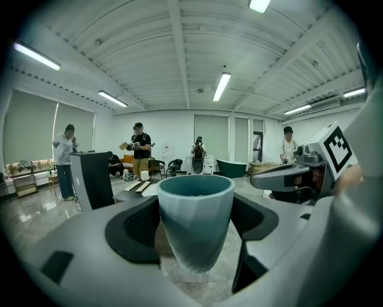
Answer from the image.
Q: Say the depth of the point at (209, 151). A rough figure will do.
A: 368 cm
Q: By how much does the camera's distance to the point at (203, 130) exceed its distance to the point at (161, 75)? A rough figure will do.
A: 191 cm
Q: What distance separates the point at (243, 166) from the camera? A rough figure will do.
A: 305 cm
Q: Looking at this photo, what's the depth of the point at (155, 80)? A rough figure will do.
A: 186 cm
